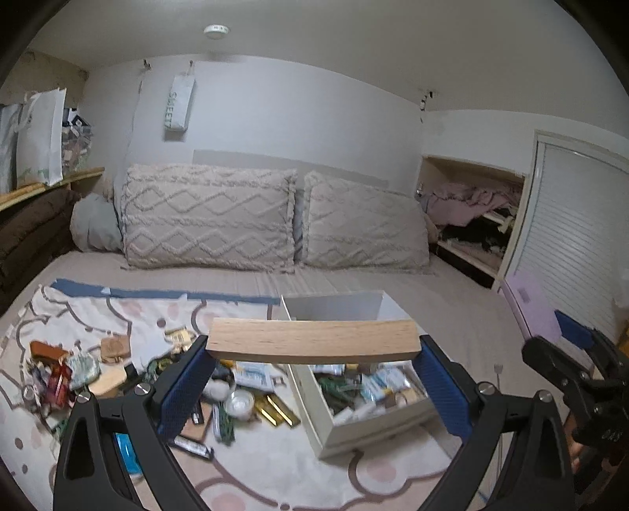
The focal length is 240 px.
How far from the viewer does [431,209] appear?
53.02 inches

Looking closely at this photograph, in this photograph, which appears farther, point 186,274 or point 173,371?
point 186,274

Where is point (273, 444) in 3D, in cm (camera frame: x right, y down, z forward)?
(-5.9, 26.8, 29.8)

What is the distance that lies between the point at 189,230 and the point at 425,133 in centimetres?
154.2

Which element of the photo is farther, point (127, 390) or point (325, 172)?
point (325, 172)

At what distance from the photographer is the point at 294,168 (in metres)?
1.231

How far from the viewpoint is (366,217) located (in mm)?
993

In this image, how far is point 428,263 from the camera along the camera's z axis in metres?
1.117

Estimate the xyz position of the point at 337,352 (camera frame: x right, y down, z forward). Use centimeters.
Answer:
(1.1, 3.5, 9.8)

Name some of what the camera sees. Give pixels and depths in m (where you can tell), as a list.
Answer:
- slatted door [578,236]
- long light wooden block [313,340]: 0.101 m
- white open box [354,427]: 0.258 m

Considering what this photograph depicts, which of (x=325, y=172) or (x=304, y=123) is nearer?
(x=304, y=123)

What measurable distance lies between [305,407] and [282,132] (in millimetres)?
1238

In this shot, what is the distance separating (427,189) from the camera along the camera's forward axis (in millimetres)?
1475

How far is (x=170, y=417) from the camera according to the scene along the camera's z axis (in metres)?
0.061

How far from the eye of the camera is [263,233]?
859mm

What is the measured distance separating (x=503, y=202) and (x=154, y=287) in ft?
5.085

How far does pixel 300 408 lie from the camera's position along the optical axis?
352 millimetres

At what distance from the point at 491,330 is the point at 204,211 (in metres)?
1.110
